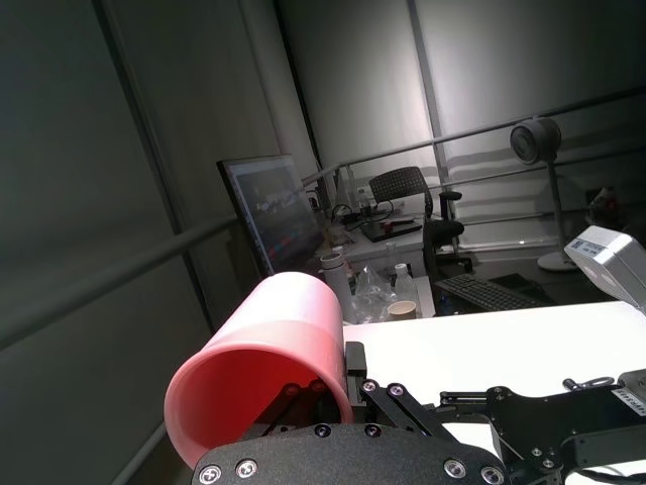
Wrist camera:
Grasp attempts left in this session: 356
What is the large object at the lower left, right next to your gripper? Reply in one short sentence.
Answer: It is a pink cup tilted on its side.
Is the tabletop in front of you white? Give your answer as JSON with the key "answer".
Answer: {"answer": "yes"}
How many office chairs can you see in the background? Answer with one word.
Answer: One
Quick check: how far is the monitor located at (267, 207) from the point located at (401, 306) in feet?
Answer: 1.6 ft
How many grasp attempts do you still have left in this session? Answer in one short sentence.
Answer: I have 356 grasp attempts left.
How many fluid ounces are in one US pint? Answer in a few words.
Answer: 16 fluid ounces
